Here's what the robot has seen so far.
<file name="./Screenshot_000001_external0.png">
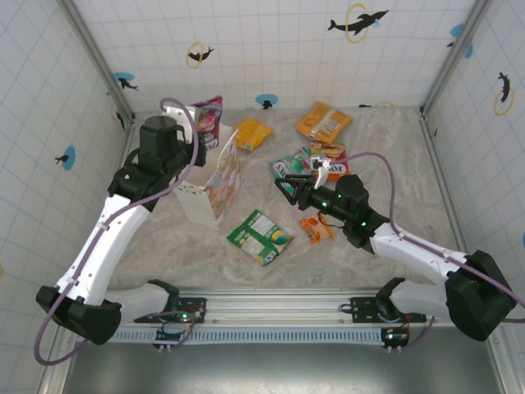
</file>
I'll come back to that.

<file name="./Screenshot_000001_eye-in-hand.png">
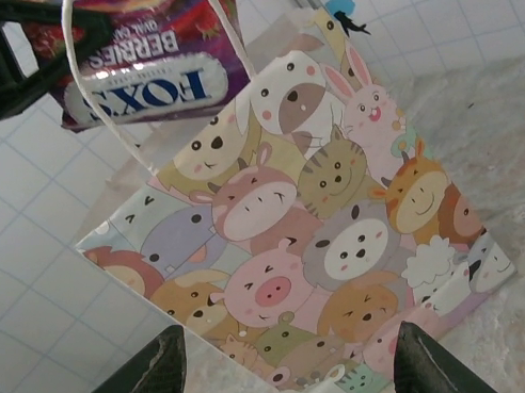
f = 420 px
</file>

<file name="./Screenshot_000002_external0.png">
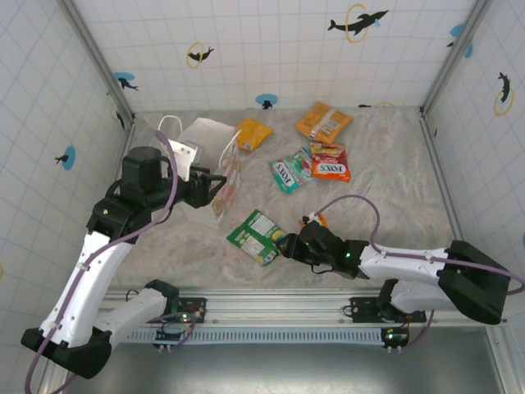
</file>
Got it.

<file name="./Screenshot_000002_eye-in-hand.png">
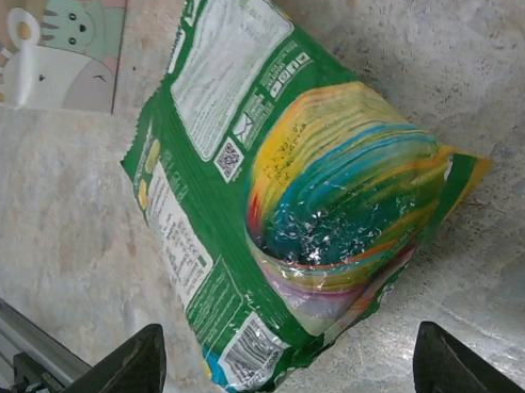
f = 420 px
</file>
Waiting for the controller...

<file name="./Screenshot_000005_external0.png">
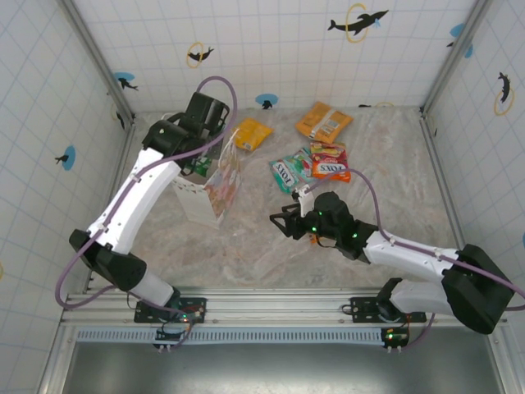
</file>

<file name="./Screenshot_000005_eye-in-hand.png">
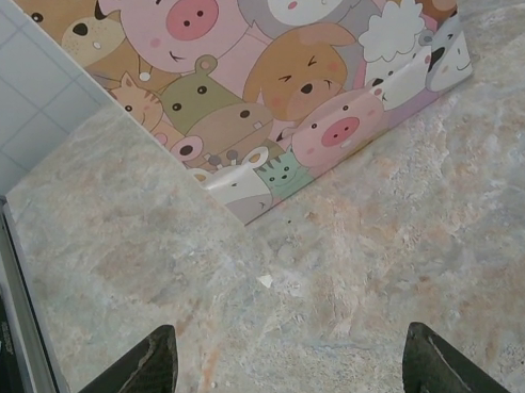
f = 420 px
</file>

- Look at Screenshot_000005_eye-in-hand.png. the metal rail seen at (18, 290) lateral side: left
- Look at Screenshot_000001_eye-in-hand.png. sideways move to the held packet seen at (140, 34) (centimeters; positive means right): -8.6
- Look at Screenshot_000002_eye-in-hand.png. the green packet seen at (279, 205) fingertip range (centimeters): 4.2
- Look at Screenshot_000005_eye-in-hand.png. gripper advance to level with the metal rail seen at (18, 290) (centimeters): 26.0
